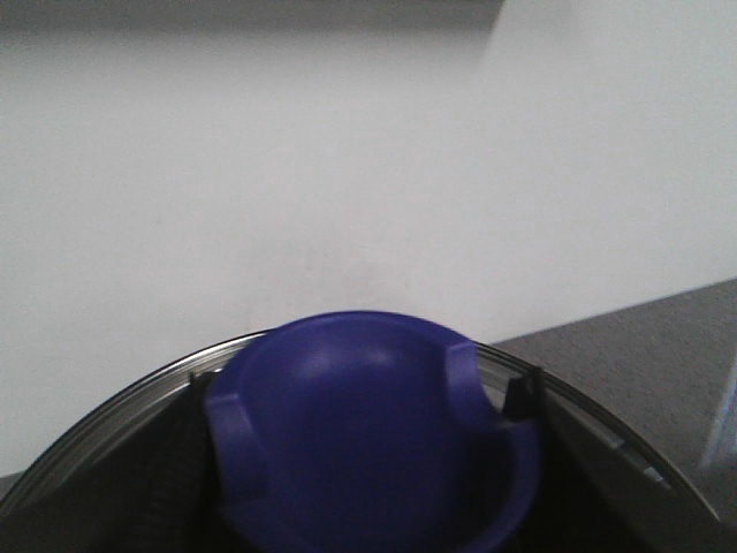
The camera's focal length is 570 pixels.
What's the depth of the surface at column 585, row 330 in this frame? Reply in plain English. The camera is separated from the surface at column 585, row 330 by 0.516m.
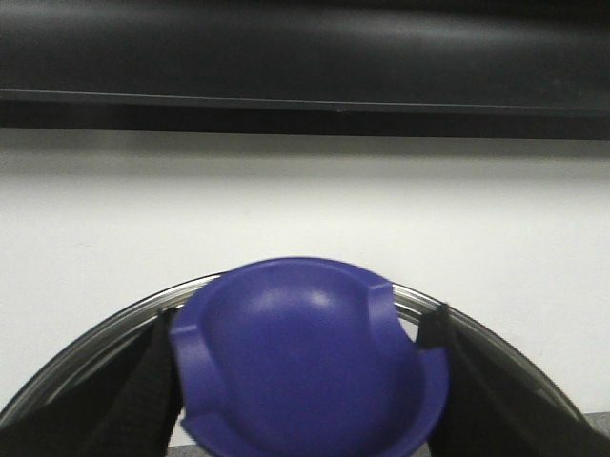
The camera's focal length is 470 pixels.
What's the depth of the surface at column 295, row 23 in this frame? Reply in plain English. The camera is separated from the surface at column 295, row 23 by 0.326m.
